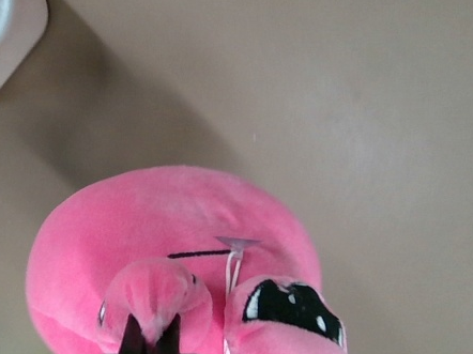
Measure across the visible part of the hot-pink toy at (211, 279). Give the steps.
Physical span: about 13.7 cm
Edges: (30, 254), (320, 294)
Span in pixels = sqrt((320 - 30)^2 + (294 - 254)^2) = 293 px
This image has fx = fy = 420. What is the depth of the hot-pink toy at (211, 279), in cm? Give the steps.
Depth = focal length * physical span / span in pixels = 420 * 13.7 / 293 = 19.6 cm
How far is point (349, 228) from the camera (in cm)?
51.8
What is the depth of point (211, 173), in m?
0.212
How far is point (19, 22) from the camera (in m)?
0.414
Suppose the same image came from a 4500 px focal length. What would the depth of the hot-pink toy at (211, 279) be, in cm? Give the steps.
Depth = focal length * physical span / span in pixels = 4500 * 13.7 / 293 = 210.4 cm
